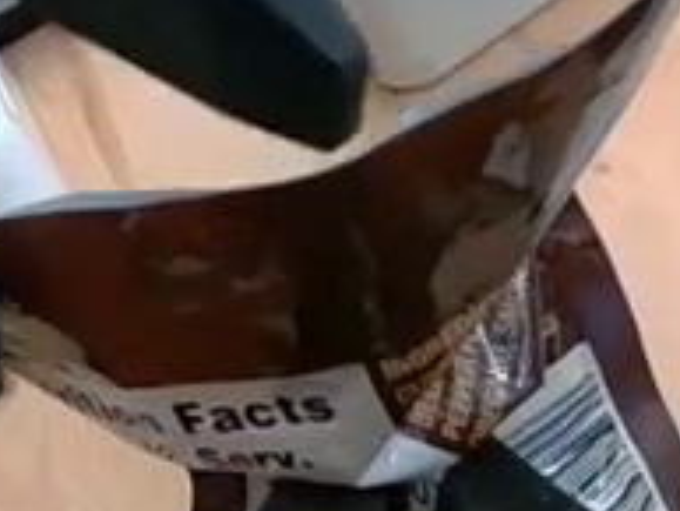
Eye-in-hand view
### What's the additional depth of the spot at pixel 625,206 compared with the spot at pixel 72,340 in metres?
About 0.352 m

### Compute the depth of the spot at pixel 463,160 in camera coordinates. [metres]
About 0.077 m

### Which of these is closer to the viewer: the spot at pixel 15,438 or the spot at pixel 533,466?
The spot at pixel 533,466

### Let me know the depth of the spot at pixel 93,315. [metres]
About 0.083 m

